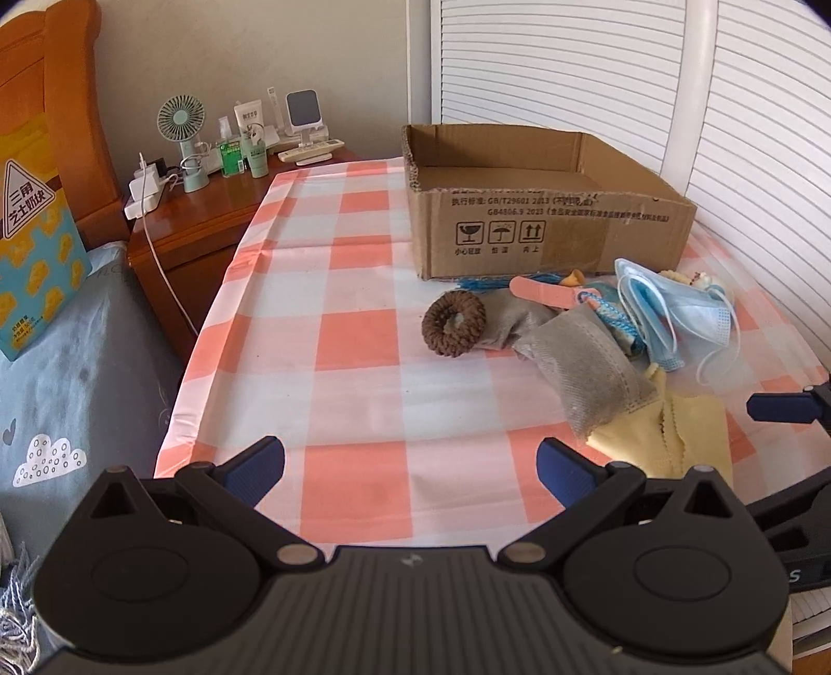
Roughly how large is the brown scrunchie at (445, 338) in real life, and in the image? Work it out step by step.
Actual size ≈ 4.5 cm
Opposite edges: (436, 353), (471, 292)
Apparent size = √((471 - 436)² + (353 - 292)²) = 70 px
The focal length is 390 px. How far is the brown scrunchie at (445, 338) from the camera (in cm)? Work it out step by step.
Depth = focal length · actual size / apparent size = 390 · 4.5 / 70 = 25.1 cm
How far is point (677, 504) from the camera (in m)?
0.065
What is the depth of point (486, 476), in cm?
18.8
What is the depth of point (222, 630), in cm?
3.8
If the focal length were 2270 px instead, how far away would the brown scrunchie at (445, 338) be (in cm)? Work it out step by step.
Depth = focal length · actual size / apparent size = 2270 · 4.5 / 70 = 145.9 cm
